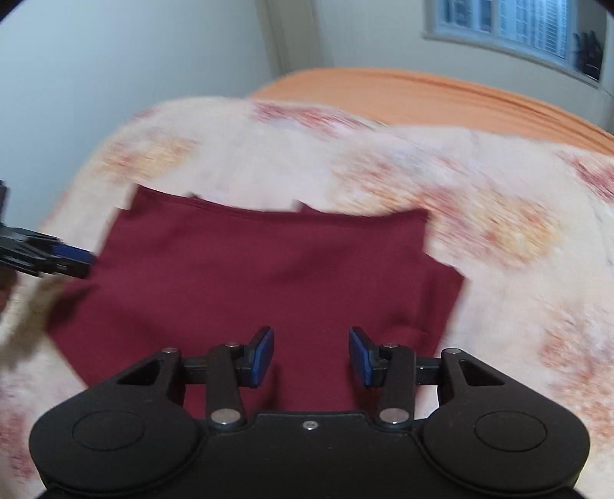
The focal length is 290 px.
[request] What distance is the garment located at (268, 268) from the camera at, in cm? Round it. Say it as you would aloud.
[reply] twenty-six centimetres
[request] Is pixel (146, 159) nearer than 80 centimetres to the camera or not? Return a boolean.
[reply] true
[request] Looking at this photo, is pixel (193, 289) farther from the camera than pixel (288, 183)? Return a boolean.
[reply] false
[request] distance camera pixel (82, 225)
Measure in cm. Round it. Say it as you would aloud.
[reply] thirty-seven centimetres
[request] Please determine how far apart pixel (193, 289) and the garment located at (268, 268) are. Measure in cm. Round it. Say it as you would aloud.
[reply] eight centimetres
[request] Tell me whether pixel (434, 57) is closer to the camera than pixel (258, 324). Return a boolean.
[reply] false
[request] Report the depth value at pixel (165, 176). Measure in cm. Round it. Say it as you would aloud.
[reply] forty centimetres
[request] I need the actual distance from pixel (288, 183) to pixel (146, 159), not the on-screen one. Measure in cm. Round it. Say it as you would aloud.
[reply] thirty centimetres
